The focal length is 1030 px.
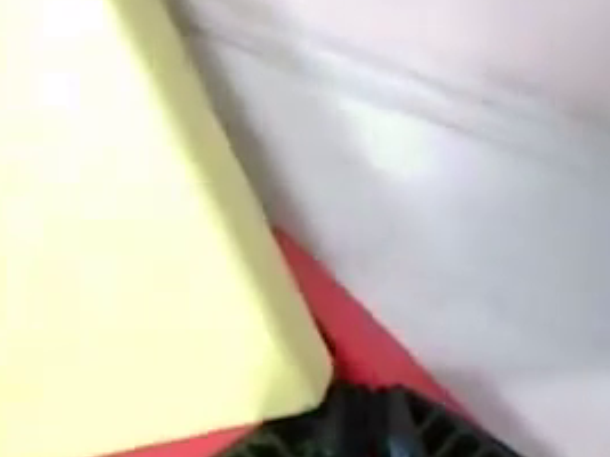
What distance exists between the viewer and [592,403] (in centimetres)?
13.1

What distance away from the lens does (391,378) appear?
12.8 centimetres

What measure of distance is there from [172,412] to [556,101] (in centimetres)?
5.8

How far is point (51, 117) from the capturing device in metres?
0.110

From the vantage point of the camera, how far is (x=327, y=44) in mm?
108

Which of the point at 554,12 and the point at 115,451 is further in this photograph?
the point at 115,451

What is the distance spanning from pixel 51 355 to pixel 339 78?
48 mm

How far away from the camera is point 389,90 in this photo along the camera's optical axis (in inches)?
4.33

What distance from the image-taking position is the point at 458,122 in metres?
0.110

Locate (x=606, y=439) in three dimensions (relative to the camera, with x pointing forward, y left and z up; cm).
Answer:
(13.4, -4.0, -2.8)

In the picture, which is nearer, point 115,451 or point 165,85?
point 165,85

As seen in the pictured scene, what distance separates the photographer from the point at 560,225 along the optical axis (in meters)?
0.116

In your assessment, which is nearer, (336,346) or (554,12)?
(554,12)

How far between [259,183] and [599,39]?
0.137ft

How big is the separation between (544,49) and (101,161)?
0.047 meters

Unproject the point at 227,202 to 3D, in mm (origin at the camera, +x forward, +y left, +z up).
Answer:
(113, 8, 3)

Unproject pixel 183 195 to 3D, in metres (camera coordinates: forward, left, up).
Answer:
(0.111, 0.012, 0.003)

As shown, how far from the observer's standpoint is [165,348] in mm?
121

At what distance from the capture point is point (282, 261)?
12.0cm
